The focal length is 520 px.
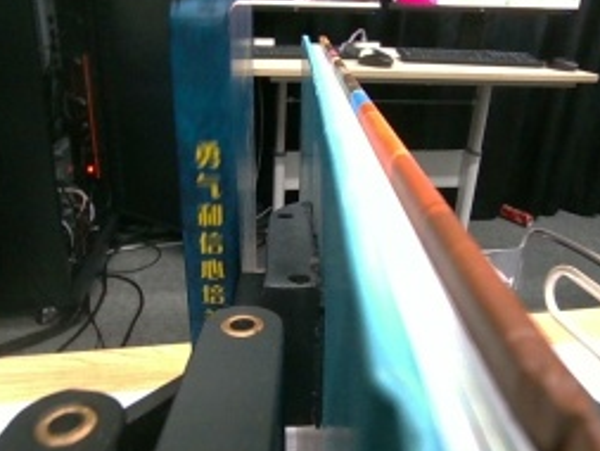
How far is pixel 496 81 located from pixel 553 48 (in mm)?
827

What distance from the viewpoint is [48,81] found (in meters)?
1.65

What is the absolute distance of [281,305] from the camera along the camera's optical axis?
95mm

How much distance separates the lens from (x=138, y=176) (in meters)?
1.90

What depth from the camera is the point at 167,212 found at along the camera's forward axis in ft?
6.19

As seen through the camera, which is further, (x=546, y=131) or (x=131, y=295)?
(x=546, y=131)

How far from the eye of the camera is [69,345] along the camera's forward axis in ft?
4.80

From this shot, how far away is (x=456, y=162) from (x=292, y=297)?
2.05m

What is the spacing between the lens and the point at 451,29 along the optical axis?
184.8 centimetres

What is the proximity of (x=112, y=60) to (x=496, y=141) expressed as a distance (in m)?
1.62

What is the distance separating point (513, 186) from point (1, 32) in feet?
6.98

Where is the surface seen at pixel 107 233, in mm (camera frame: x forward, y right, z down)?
(1867, -704, 31)

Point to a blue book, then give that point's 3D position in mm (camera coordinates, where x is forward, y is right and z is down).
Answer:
(212, 169), at (78, -13, -8)

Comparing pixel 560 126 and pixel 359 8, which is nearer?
pixel 359 8

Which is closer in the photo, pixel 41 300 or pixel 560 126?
pixel 41 300

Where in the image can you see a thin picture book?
(401, 288)

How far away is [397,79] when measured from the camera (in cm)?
142.6

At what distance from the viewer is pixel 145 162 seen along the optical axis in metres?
1.85

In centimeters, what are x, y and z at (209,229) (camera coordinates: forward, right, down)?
(8.2, -1.5, 0.1)
